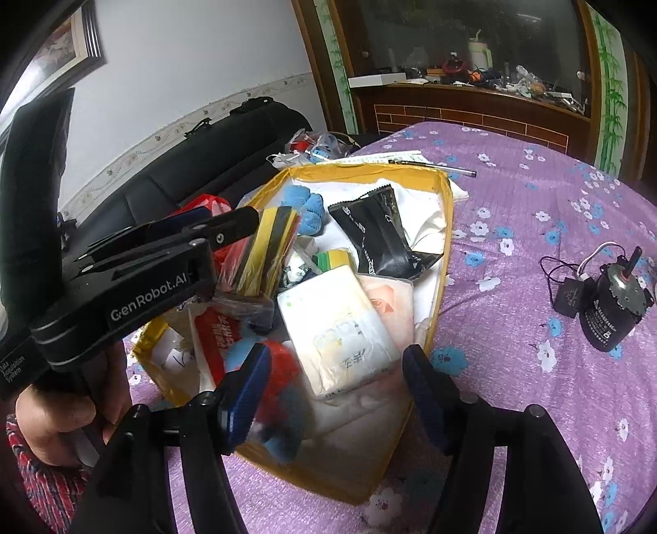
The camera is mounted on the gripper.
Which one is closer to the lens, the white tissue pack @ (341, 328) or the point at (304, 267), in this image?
the white tissue pack @ (341, 328)
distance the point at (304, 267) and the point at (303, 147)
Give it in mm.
1067 mm
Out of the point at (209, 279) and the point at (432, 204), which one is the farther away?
the point at (432, 204)
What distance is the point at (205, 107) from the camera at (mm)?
1007 mm
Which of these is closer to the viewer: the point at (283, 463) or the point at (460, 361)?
the point at (283, 463)
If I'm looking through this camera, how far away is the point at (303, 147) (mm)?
1051 mm
